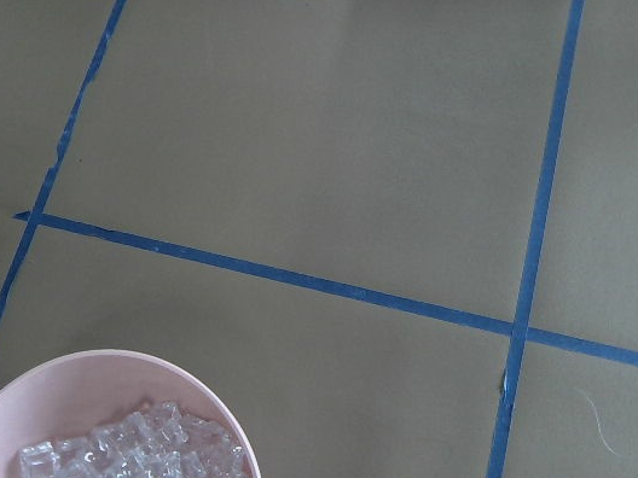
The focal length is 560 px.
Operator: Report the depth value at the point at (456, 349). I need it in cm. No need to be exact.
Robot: About 41 centimeters.
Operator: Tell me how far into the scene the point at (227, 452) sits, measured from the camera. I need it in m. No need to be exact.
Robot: Around 0.37 meters.
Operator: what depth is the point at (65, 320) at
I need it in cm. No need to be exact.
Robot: 45 centimeters or so.
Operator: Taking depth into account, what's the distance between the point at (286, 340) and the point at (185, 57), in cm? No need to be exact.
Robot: I get 27 centimeters.
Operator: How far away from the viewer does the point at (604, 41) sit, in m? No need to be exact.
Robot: Estimated at 0.46 meters.
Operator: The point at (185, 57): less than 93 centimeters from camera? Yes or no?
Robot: yes
